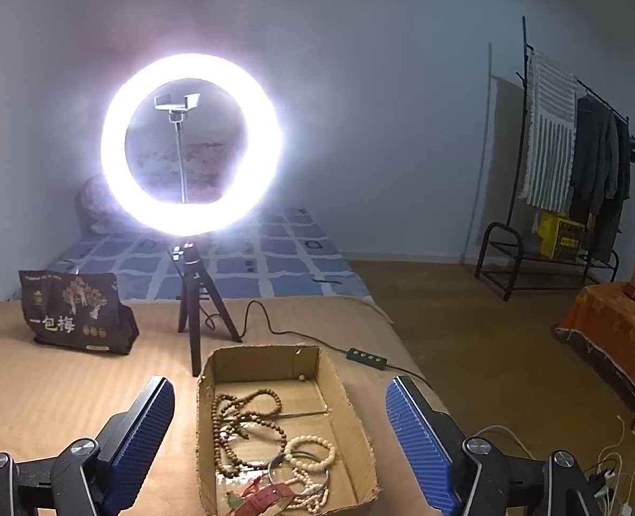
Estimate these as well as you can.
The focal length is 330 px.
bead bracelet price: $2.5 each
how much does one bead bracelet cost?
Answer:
$2.5 each
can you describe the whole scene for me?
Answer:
an open cardboard box with beaded strings and bracelets sits on a tan surface between two blue-padded gripper jaws. behind it are a glowing ring light on a black tripod, a dark printed bag and a bed with a blue patterned cover. on the right, clothes hang from a black rack against a plain wall.
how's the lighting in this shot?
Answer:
the room is fairly dim, but the ring light is so bright that it's blown out to white.
Say which is more distant from the camera: the spot at (544,245) or the black printed bag at (74,319).
Answer:
The spot at (544,245)
Find the distance between the shallow cardboard box at (343,402) and the camera.
Answer:
About 380 millimeters
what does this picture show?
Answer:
a robot gripper's view of a bedroom with an open cardboard box of beaded jewellery in front of a lit ring light on a tripod.
How far does the camera sit from the switch at (367,359)?
Answer:
About 533 millimeters
Please give distance of the black printed bag at (74,319) from the spot at (95,127).
Answer:
About 1119 millimeters
